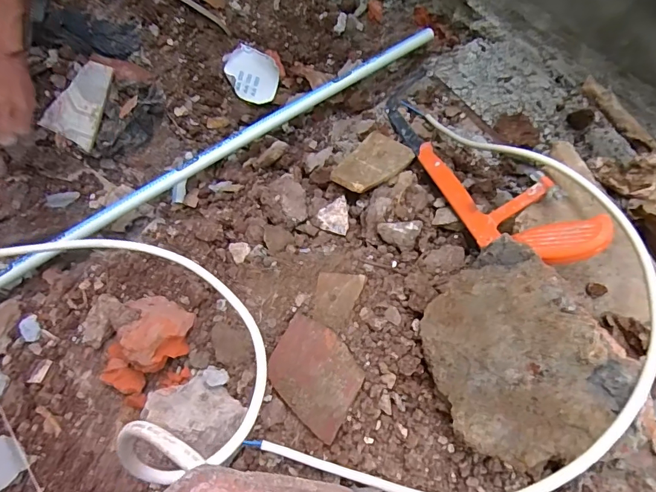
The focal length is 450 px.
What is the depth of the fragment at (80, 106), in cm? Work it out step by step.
Opposite edges: (106, 65), (64, 137)
Real span: about 13.2 cm
Apparent span = sqrt((106 - 64)^2 + (137 - 65)^2) = 83 px
Distance from the camera = focal length * real span / apparent span = 450 * 13.2 / 83 = 71.6 cm
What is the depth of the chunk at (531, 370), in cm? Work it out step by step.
Opposite edges: (448, 282), (592, 443)
Real span: about 20.0 cm
Apparent span = sqrt((592 - 448)^2 + (443 - 282)^2) = 216 px
Distance from the camera = focal length * real span / apparent span = 450 * 20.0 / 216 = 41.7 cm
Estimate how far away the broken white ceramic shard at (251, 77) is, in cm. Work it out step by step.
Opposite edges: (250, 46), (250, 103)
Real span: about 10.3 cm
Apparent span = 103 - 46 = 57 px
Distance from the camera = focal length * real span / apparent span = 450 * 10.3 / 57 = 81.3 cm
